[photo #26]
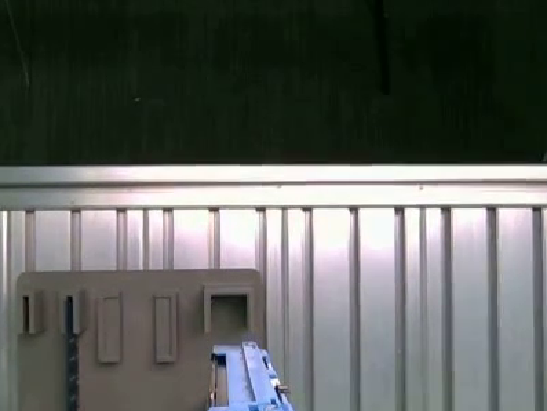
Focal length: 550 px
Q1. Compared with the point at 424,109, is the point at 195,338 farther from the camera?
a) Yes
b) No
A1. b

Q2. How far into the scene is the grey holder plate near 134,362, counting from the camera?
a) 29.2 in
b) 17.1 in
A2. b

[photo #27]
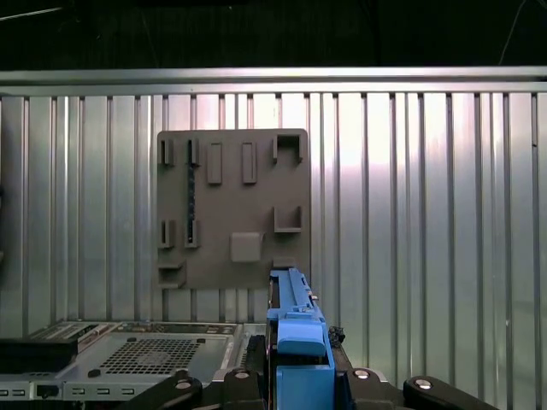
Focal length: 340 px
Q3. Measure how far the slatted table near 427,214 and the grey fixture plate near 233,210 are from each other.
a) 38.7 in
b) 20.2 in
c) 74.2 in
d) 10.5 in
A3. d

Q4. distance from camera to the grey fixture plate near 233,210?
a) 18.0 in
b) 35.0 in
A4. a

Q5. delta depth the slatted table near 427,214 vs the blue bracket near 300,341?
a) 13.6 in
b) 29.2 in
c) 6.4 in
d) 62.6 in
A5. a

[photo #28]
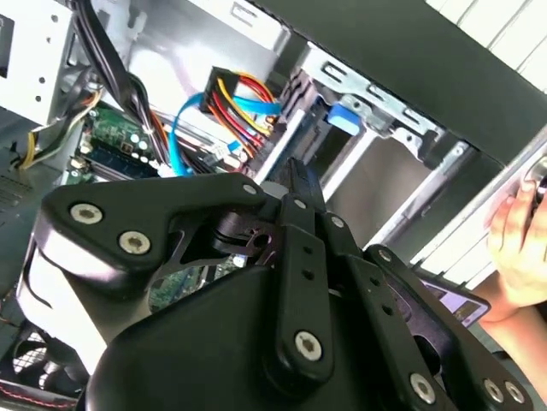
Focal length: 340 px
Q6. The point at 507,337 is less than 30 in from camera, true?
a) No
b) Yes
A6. b

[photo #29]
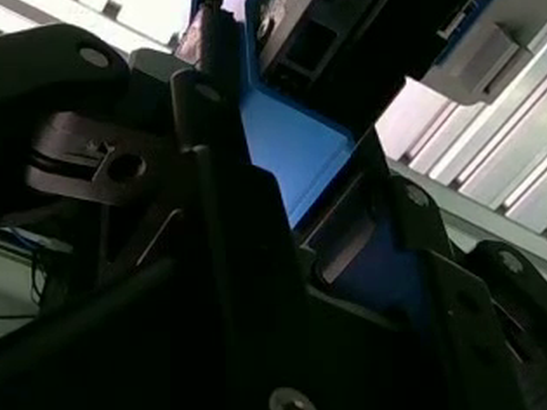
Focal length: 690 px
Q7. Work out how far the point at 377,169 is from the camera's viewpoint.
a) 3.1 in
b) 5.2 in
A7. b

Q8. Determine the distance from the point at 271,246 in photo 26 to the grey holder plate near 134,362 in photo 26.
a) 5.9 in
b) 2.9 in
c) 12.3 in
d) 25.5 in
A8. a

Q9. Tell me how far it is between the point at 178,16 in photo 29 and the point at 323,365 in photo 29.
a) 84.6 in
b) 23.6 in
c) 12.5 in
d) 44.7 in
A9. c

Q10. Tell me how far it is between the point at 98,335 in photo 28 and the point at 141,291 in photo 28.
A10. 0.5 in

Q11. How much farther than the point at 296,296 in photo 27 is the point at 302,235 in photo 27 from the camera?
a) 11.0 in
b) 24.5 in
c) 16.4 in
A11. a

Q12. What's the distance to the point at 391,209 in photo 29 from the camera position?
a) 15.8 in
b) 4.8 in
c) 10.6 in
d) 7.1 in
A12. b

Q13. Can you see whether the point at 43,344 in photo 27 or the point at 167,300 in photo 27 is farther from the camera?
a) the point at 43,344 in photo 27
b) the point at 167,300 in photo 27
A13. b

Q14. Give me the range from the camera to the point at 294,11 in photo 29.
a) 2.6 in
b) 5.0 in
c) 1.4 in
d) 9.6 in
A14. b

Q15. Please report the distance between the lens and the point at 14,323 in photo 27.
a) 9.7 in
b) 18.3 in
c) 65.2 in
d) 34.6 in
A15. b

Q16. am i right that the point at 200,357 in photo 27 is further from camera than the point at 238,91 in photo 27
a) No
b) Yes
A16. a

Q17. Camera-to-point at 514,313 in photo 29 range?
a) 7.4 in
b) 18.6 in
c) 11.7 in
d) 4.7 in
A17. d

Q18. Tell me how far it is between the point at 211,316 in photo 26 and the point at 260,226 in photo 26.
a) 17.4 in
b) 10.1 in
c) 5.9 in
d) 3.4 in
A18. d

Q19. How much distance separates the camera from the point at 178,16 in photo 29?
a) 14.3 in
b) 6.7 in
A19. a

